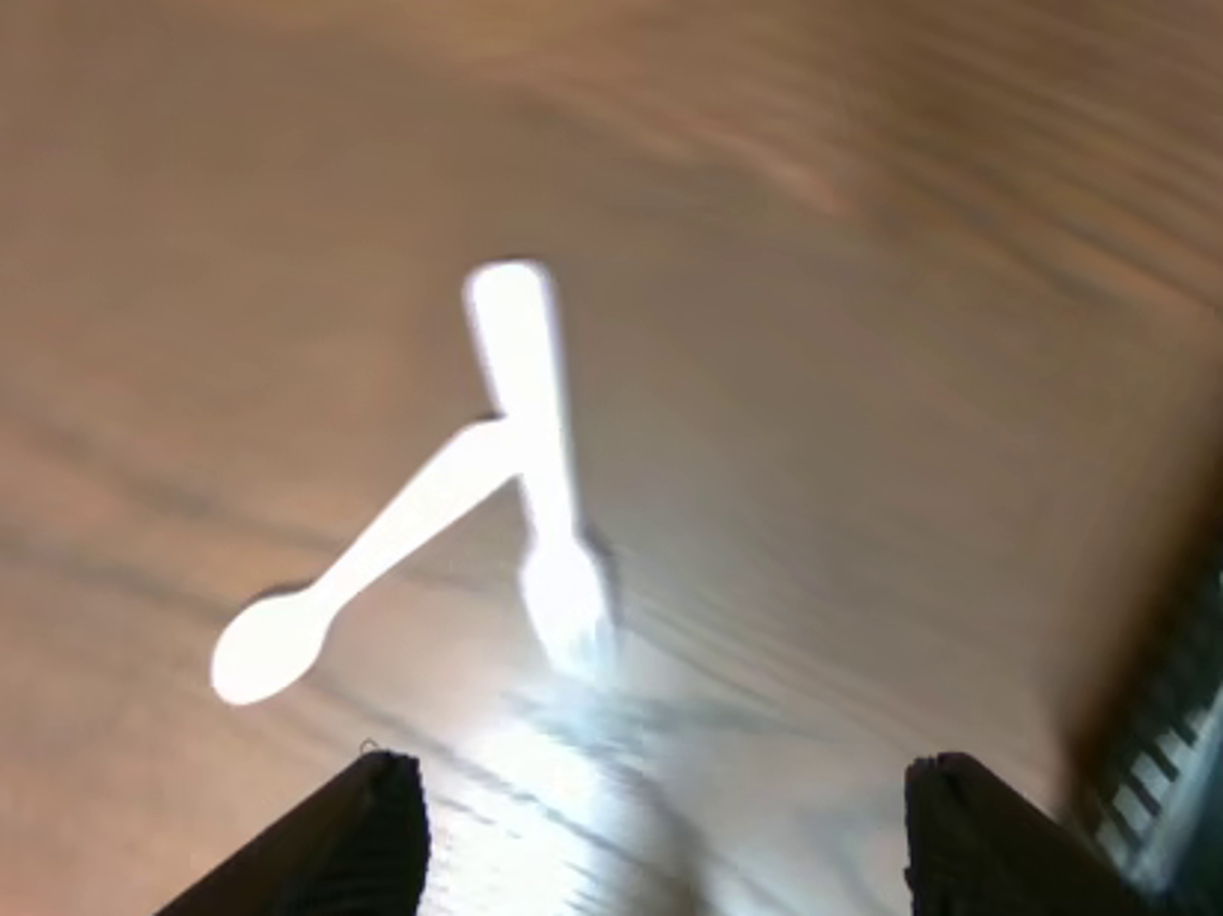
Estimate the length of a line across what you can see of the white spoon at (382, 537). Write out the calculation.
True size ≈ 16.5 cm
Edges: (218, 693), (505, 422)
Size in the image = √((505 − 218)² + (693 − 422)²) = 395 px
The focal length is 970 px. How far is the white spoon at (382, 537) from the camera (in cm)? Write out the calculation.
Depth = focal length × true size / size in the image = 970 × 16.5 / 395 = 40.5 cm
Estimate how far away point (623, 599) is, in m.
0.373
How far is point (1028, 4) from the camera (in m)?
0.345
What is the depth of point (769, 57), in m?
0.357
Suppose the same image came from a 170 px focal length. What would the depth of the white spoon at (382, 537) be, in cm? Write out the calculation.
Depth = focal length × true size / size in the image = 170 × 16.5 / 395 = 7.1 cm
